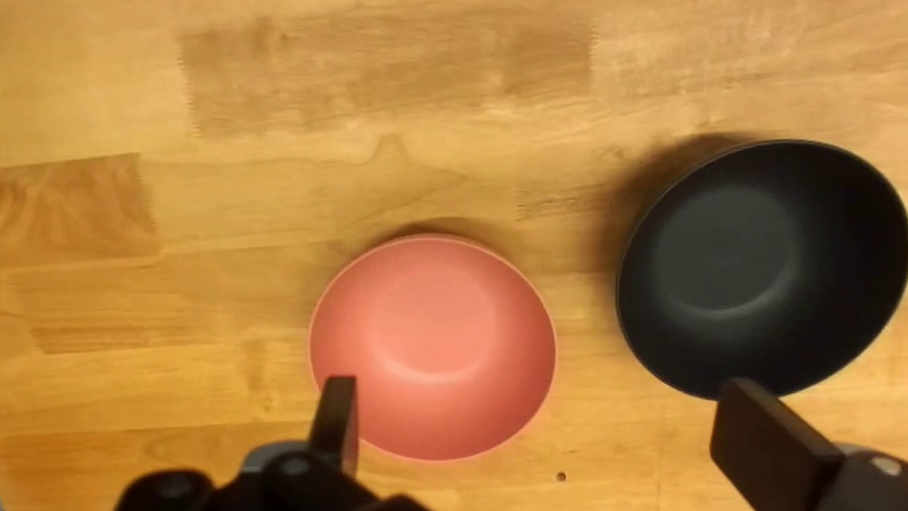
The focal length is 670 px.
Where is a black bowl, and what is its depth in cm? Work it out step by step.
Location: (767, 263)
Opposite edges: (696, 169), (833, 374)
Span in the image = √((833 − 696)² + (374 − 169)²) = 247 px
Physical span ≈ 16.9 cm
Depth = focal length × physical span ÷ span in the image = 670 × 16.9 ÷ 247 = 45.8 cm
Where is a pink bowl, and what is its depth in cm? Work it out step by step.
Location: (432, 345)
Opposite edges: (361, 255), (508, 439)
Span in the image = √((508 − 361)² + (439 − 255)²) = 236 px
Physical span ≈ 17.4 cm
Depth = focal length × physical span ÷ span in the image = 670 × 17.4 ÷ 236 = 49.4 cm
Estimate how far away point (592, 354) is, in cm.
52.0
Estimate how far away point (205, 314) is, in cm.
53.6
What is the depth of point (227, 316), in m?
0.535
